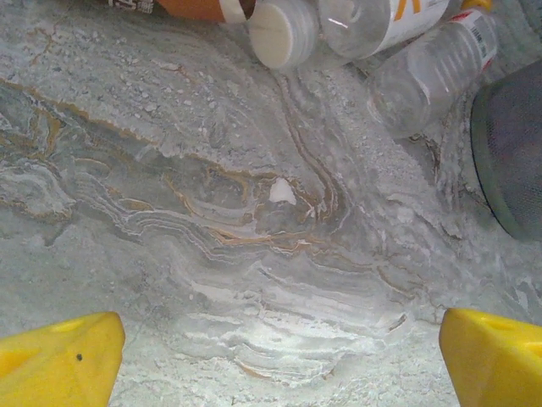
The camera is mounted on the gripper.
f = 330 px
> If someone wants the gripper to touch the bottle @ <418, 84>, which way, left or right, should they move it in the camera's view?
right
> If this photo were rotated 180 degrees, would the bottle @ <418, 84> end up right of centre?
no
